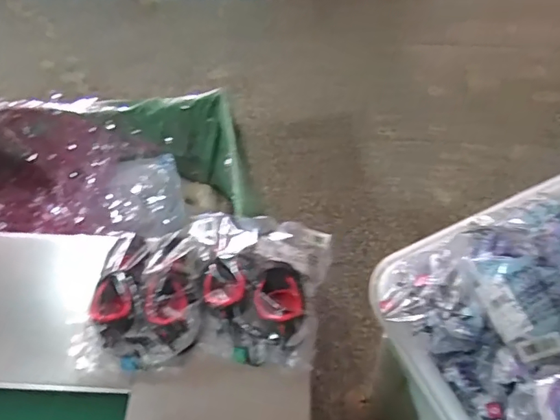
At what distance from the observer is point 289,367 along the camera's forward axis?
665 millimetres

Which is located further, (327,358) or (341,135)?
(341,135)

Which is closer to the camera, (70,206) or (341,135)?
(70,206)

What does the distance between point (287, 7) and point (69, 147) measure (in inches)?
66.96

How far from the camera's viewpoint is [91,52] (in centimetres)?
239.5

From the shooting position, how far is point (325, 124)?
75.21 inches

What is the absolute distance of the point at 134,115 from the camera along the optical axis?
43.84 inches

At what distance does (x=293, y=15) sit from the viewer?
251.4cm

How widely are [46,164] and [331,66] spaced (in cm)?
168.6

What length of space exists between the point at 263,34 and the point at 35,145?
1709 mm

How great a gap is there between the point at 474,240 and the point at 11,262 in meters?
0.813

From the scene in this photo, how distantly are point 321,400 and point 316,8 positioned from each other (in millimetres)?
1919

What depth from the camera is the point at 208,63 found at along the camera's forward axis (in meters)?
2.058

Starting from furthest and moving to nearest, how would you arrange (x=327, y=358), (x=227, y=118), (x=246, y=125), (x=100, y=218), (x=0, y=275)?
1. (x=246, y=125)
2. (x=327, y=358)
3. (x=100, y=218)
4. (x=227, y=118)
5. (x=0, y=275)

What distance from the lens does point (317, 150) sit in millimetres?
1903

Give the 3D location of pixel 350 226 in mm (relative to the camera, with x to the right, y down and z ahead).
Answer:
(247, 58, 1675)

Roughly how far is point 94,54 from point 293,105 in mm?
1046

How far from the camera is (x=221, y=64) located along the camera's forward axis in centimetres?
205.0

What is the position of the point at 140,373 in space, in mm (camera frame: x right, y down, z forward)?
(-196, 228, 673)

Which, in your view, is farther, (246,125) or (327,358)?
(246,125)

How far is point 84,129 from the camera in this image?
116.5cm

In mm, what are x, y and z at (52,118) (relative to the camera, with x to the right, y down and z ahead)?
(-538, -217, 1138)

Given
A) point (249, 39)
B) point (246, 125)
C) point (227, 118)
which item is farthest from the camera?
point (249, 39)
